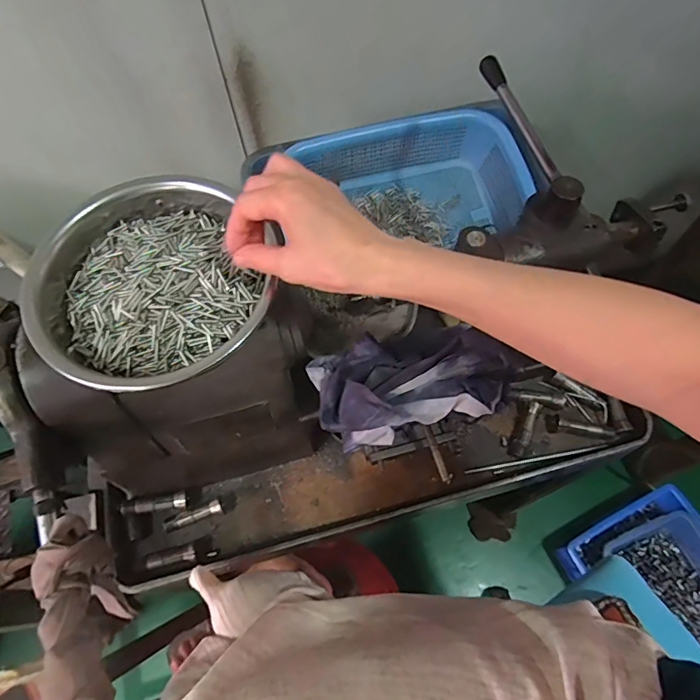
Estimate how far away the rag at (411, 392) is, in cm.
43.4
